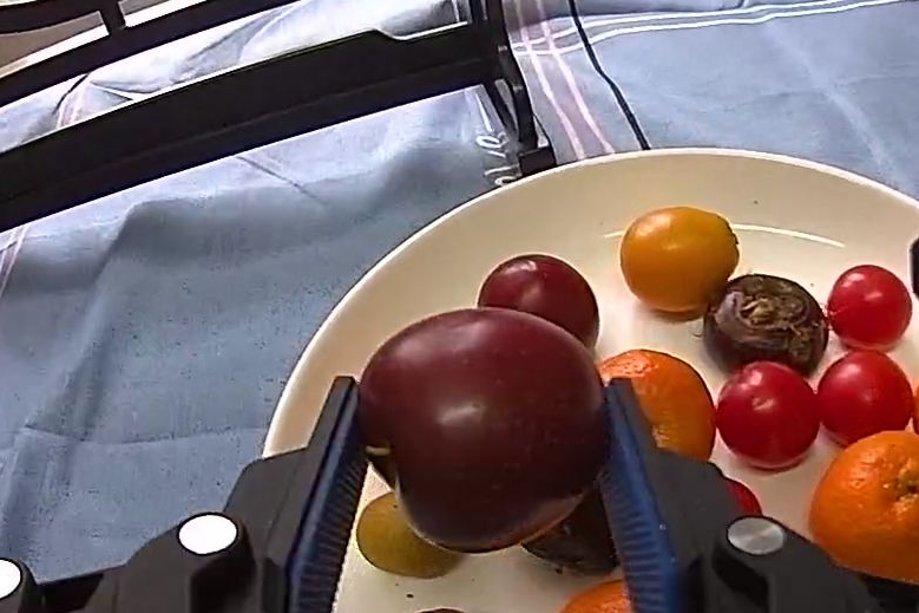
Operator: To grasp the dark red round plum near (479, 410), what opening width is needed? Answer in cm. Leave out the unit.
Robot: 3.5
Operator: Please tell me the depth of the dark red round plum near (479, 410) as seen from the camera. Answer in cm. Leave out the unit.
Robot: 9.6
